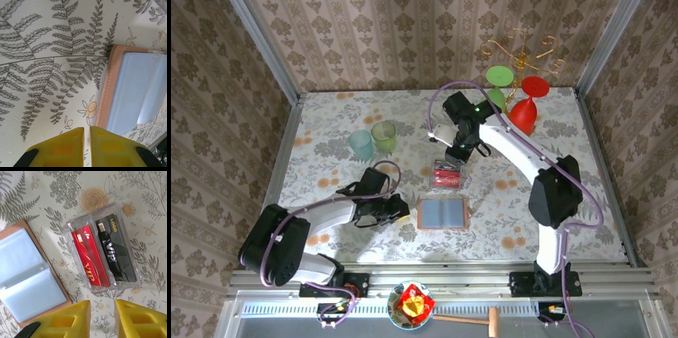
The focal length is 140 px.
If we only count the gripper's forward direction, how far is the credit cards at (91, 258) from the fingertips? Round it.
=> 0.10 meters
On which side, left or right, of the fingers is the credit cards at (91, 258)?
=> left
